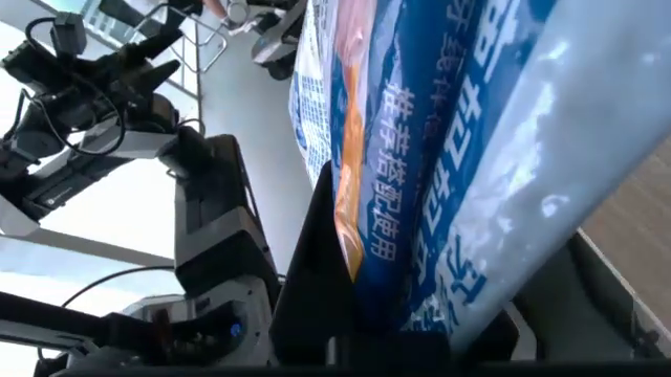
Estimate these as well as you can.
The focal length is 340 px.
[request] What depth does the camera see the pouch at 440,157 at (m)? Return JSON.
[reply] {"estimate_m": 0.062}
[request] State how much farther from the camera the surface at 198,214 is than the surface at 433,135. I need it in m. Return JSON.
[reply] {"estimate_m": 0.514}
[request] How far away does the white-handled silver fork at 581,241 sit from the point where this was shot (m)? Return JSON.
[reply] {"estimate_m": null}
